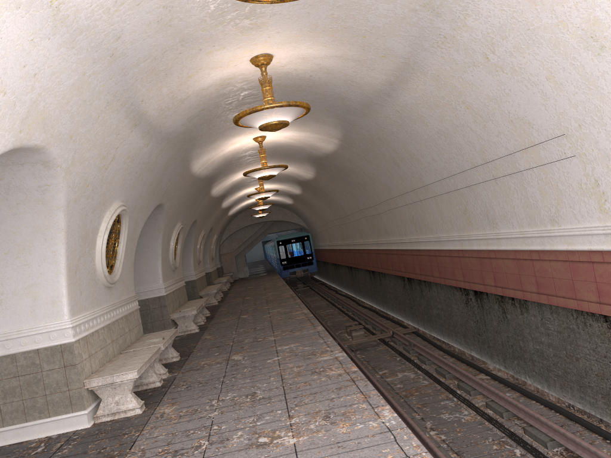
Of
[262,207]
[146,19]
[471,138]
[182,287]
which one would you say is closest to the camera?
[146,19]

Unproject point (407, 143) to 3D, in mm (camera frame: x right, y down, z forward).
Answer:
(1717, -1437, 8878)

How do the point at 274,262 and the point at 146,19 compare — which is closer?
the point at 146,19

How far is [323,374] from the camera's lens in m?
6.32

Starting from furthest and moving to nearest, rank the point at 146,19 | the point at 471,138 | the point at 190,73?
the point at 471,138
the point at 190,73
the point at 146,19

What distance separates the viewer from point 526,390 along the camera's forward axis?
7180mm

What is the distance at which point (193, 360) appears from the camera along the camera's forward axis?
874 cm

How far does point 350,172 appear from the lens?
13267mm

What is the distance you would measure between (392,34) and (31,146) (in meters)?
3.84

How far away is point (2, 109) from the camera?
382 cm

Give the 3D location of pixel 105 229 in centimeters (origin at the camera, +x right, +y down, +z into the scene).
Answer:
(-269, 1, 714)

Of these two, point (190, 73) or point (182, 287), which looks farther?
point (182, 287)

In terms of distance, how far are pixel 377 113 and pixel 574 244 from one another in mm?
3887

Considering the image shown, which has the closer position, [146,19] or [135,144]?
[146,19]

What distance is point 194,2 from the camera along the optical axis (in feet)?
15.7

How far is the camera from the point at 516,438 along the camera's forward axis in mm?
6122

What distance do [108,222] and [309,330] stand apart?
4.11m

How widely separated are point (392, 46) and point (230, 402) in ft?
14.6

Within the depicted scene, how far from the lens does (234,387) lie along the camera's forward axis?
255 inches

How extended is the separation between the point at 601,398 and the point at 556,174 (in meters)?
2.57

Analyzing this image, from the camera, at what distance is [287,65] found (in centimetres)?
719

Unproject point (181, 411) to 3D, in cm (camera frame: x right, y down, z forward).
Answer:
(-138, 203, 586)

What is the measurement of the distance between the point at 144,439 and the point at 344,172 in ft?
31.5
